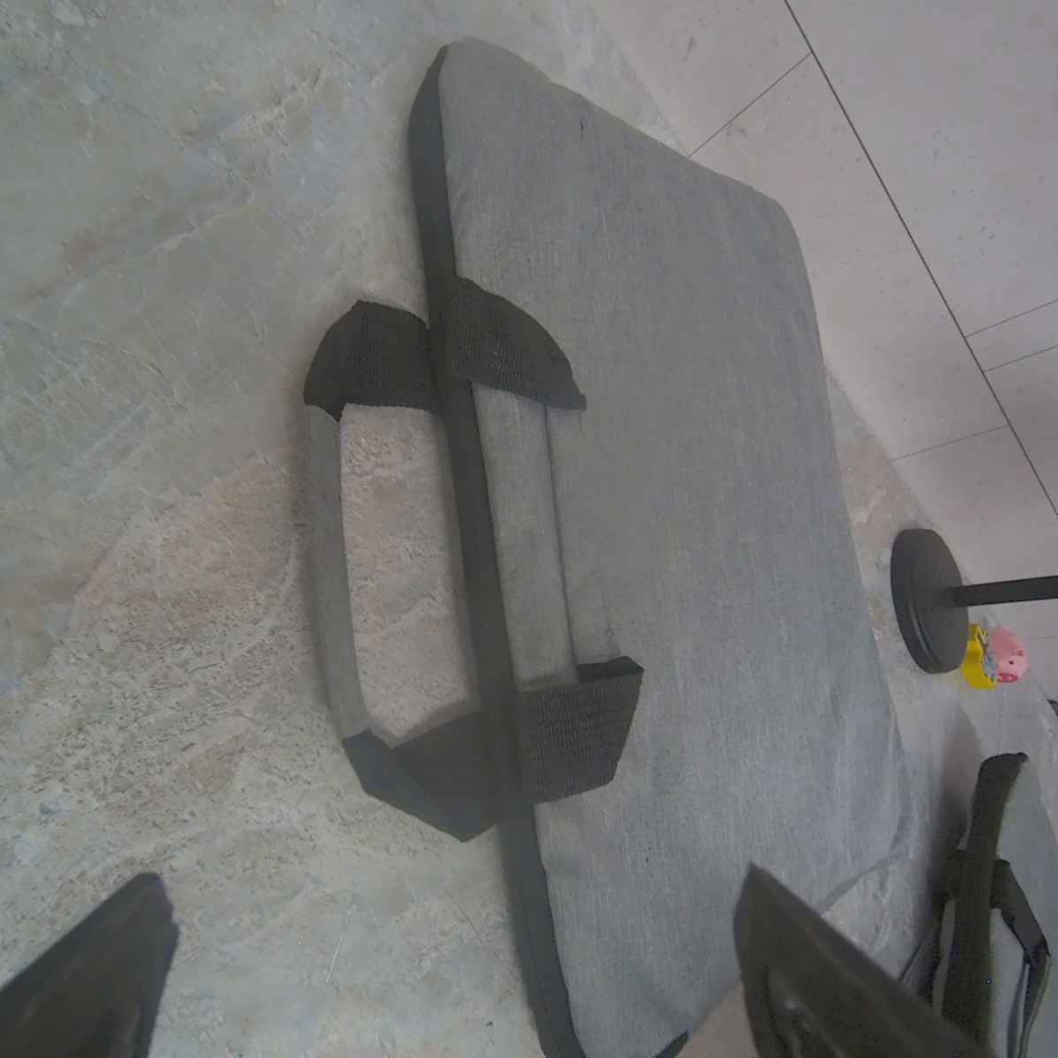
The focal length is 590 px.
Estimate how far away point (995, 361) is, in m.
0.446
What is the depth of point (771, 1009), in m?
0.082
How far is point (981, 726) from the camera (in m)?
0.531
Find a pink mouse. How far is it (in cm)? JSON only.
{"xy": [1006, 644], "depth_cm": 53.7}
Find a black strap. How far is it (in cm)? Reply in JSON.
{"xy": [577, 718], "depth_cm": 20.9}
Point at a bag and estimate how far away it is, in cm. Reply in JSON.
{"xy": [677, 743], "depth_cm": 23.6}
